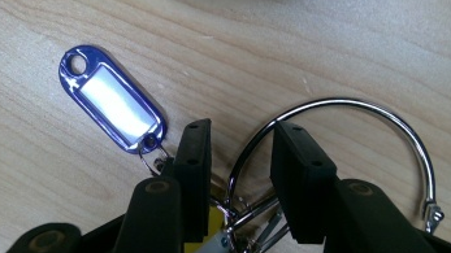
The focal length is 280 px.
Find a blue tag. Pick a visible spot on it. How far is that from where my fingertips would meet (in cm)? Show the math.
Where the fingertips would meet: pixel (241, 155), depth ≈ 11.2 cm
Blue tag: pixel (113, 100), depth ≈ 10.5 cm
Ahead = object depth - fingertip depth = 10.5 - 11.2 = -0.7 cm
Right of the fingertips ≈ -4.8 cm
Down from the fingertips ≈ -2.1 cm
Straight-line distance = sqrt(ahead^2 + right^2 + down^2) = sqrt((-0.7)^2 + (-4.8)^2 + (-2.1)^2) = 5.3 cm
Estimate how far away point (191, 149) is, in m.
0.08
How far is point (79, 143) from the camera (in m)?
0.11
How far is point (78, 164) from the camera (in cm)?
11.6
